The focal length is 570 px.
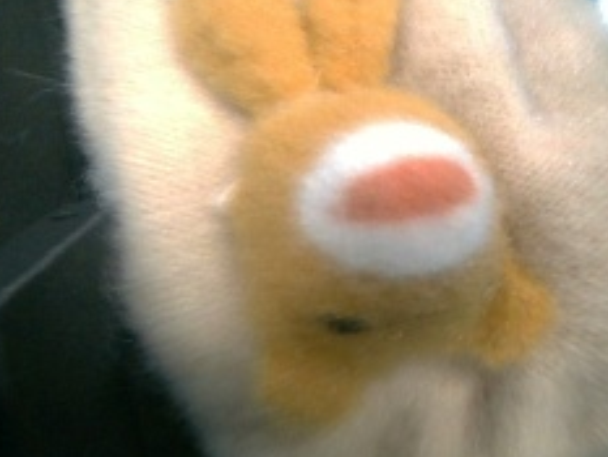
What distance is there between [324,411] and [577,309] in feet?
0.119

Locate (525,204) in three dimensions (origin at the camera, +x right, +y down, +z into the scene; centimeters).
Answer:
(2.9, -0.3, 7.3)

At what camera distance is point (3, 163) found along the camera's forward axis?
0.104 metres

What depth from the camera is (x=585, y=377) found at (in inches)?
2.86

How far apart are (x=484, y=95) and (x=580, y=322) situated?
0.109 feet

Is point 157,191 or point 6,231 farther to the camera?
point 6,231

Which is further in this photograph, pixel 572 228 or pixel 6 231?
pixel 6 231

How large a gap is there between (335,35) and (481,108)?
2.2 centimetres

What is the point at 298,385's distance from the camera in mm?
73

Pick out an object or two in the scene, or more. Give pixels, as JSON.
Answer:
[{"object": "plush toy", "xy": [382, 249]}]

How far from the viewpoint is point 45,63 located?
11.0 cm

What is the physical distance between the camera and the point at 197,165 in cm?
7.7

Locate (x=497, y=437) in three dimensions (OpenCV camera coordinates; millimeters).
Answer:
(26, 28, 72)

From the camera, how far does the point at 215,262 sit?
2.97 inches

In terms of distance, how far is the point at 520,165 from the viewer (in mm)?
73

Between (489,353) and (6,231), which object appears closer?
(489,353)

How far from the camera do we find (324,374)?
2.86 inches
